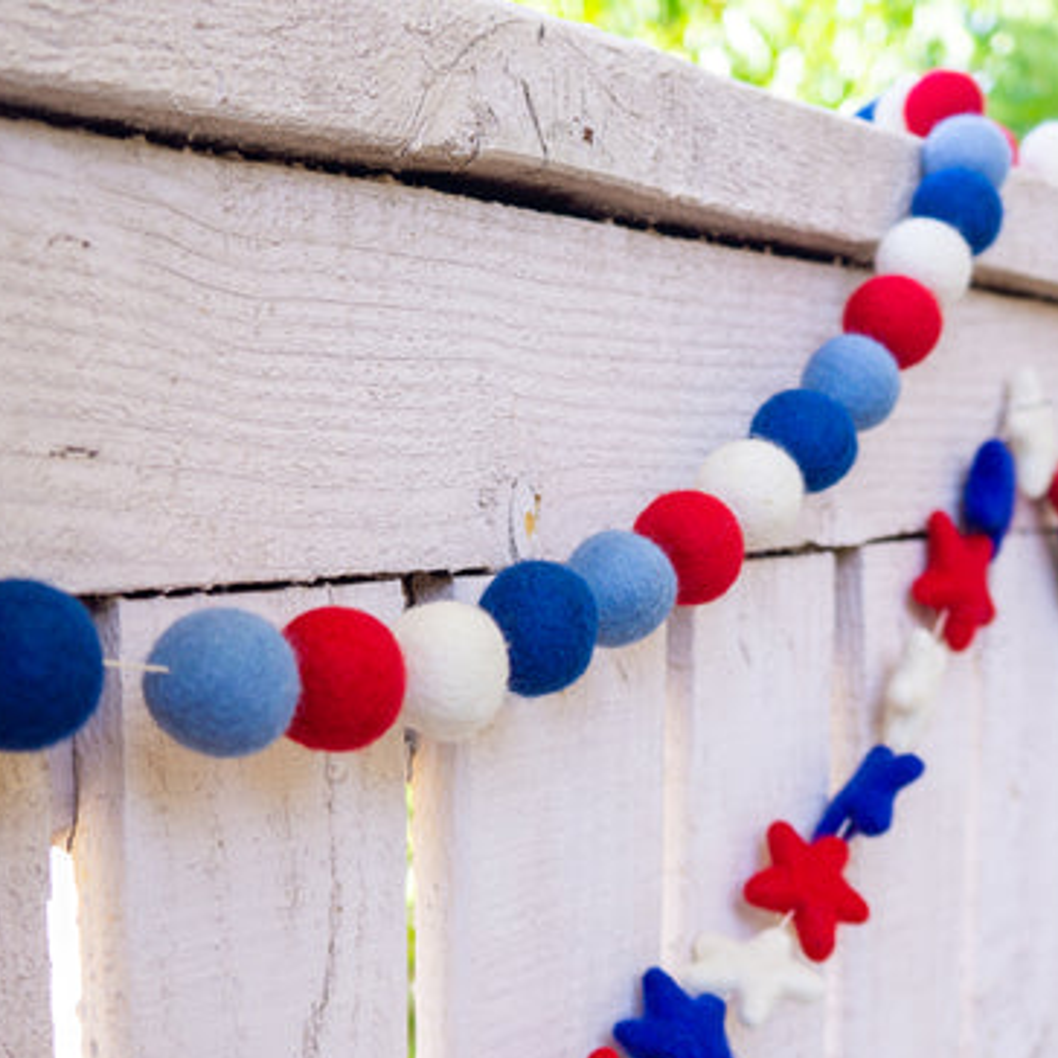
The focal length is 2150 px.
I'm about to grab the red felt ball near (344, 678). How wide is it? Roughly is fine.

0.03 metres

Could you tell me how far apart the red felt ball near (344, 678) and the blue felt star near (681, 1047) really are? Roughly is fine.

0.15 metres

